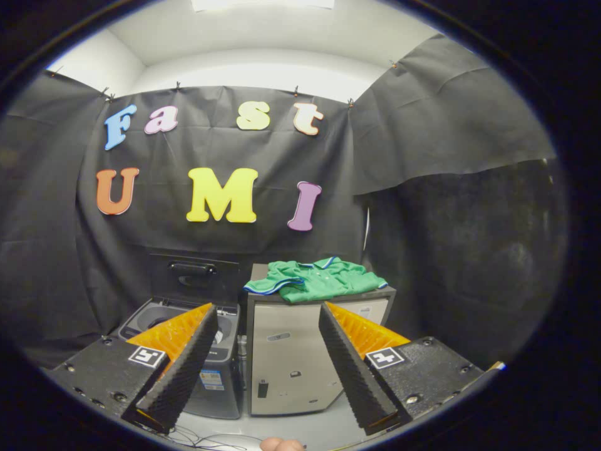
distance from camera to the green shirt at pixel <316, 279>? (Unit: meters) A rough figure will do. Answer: roughly 0.50 m
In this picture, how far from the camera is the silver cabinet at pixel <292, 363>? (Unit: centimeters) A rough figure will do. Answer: roughly 47 cm
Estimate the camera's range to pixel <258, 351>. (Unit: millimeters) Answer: roughly 438 mm
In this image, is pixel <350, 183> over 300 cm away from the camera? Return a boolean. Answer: false
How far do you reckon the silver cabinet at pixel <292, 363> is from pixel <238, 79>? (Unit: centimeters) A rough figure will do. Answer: roughly 165 cm
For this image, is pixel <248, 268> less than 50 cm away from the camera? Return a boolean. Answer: false
